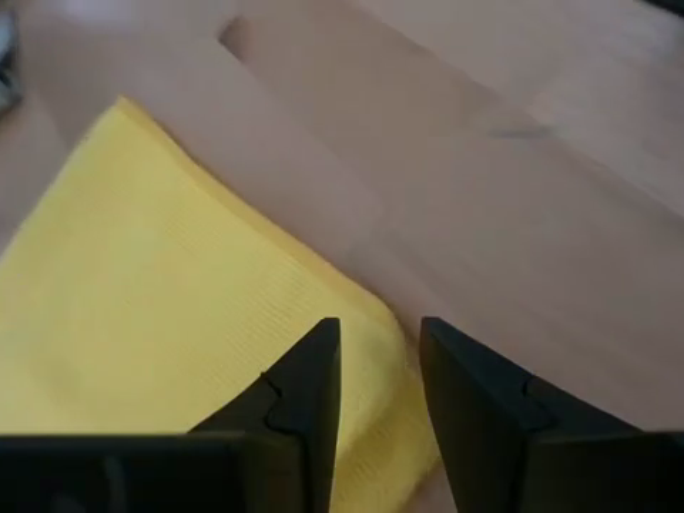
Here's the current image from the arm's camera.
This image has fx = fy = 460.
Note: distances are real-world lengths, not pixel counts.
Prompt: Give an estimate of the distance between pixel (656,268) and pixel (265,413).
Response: 3.9 in

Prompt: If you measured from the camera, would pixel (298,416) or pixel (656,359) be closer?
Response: pixel (298,416)

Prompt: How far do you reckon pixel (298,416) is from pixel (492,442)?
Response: 1.2 in

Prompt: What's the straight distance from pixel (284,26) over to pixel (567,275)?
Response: 6.0 in

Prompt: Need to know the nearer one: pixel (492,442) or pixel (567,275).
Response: pixel (492,442)

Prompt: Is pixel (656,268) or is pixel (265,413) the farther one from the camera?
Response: pixel (656,268)

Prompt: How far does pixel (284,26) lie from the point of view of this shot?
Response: 7.7 in

